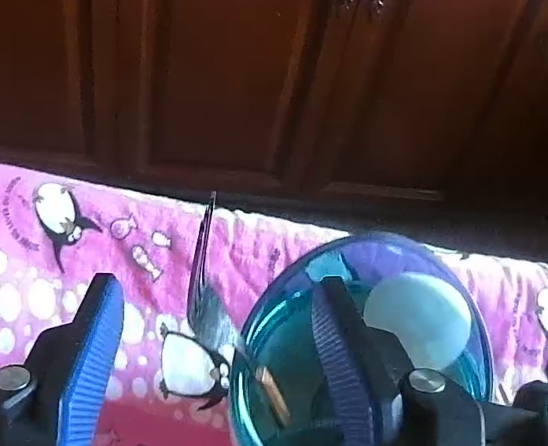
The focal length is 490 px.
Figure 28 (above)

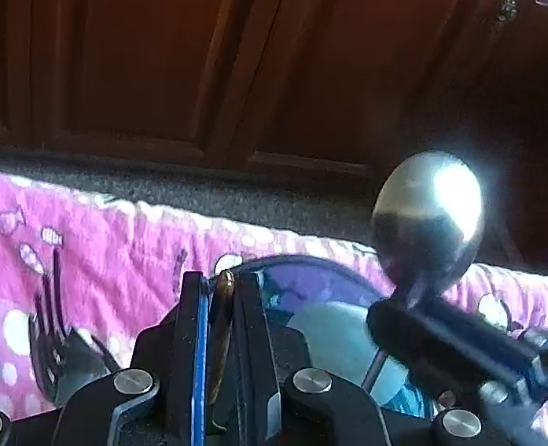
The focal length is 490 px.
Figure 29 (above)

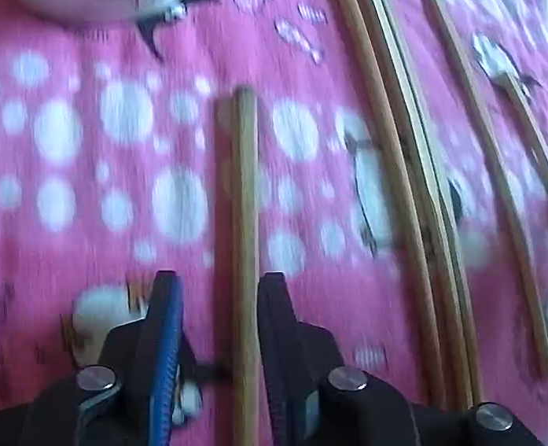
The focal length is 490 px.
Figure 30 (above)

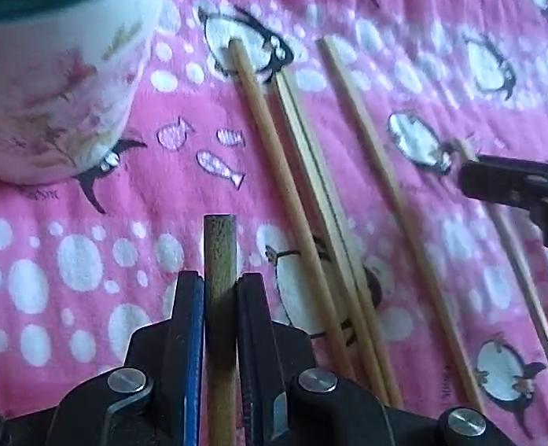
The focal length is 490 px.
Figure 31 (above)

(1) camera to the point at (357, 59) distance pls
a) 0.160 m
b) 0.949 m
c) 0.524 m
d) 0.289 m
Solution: d
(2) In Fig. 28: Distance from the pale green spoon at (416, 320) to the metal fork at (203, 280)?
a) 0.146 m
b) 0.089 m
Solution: a
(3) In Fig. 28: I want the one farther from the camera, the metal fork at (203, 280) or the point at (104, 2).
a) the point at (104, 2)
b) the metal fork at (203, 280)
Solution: a
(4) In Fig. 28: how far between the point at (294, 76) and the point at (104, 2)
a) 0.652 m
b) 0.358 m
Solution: b
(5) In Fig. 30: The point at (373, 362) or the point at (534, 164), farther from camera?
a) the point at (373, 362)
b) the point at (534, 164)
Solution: b
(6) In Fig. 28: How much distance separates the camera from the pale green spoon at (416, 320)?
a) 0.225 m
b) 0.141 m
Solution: a
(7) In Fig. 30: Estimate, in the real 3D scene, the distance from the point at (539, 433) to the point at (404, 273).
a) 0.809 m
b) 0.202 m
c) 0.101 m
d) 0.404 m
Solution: c
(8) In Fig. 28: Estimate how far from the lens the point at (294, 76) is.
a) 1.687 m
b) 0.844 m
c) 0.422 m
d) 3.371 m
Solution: b
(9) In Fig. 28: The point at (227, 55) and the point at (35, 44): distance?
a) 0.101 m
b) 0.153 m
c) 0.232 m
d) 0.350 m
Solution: d
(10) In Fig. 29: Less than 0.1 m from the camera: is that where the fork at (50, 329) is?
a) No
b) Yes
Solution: a
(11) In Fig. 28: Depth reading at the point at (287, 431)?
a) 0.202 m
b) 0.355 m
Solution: a
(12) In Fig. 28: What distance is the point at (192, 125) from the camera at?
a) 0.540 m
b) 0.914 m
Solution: b
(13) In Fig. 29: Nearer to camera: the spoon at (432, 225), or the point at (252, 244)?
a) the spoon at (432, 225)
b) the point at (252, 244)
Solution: a
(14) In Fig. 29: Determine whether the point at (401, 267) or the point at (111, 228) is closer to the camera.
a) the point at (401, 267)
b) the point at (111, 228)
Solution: a
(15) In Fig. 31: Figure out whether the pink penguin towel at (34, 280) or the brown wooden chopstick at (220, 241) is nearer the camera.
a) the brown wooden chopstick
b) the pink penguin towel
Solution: a
